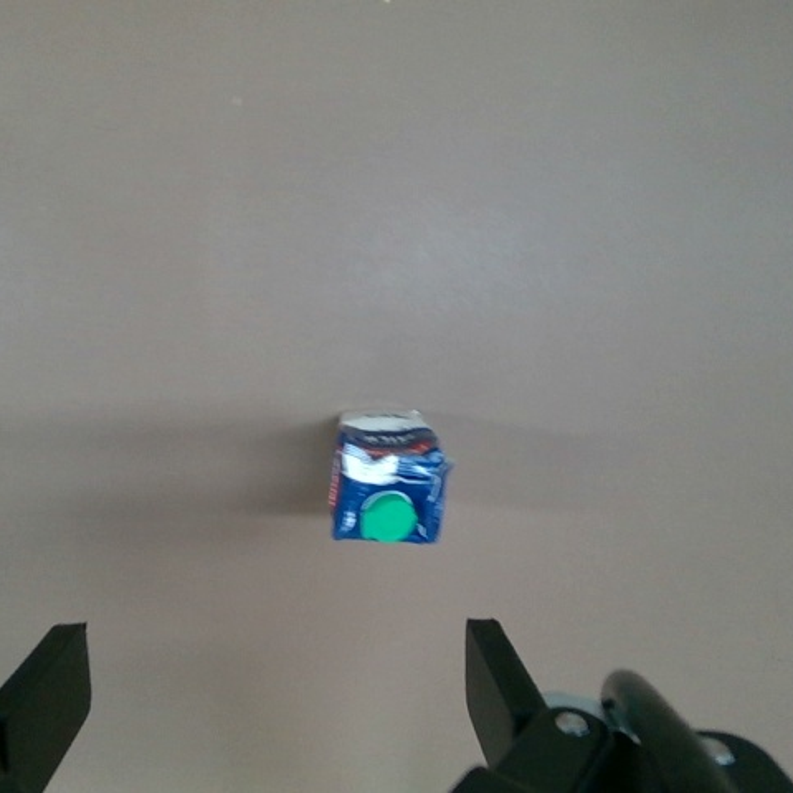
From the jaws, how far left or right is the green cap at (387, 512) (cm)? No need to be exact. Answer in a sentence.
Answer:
In the left-right direction, the green cap at (387, 512) is displaced from the claw by 6 centimetres to the right.
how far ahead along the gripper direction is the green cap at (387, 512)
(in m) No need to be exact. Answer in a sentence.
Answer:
Counting only the direction the gripper points, the green cap at (387, 512) is ahead of the jaw tips by 0.23 metres.
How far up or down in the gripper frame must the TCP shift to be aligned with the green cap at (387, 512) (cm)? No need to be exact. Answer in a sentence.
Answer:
The up/down move of the end effector in its own frame that lines it up with the green cap at (387, 512) is 4 centimetres down.
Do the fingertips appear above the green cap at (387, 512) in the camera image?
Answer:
No.
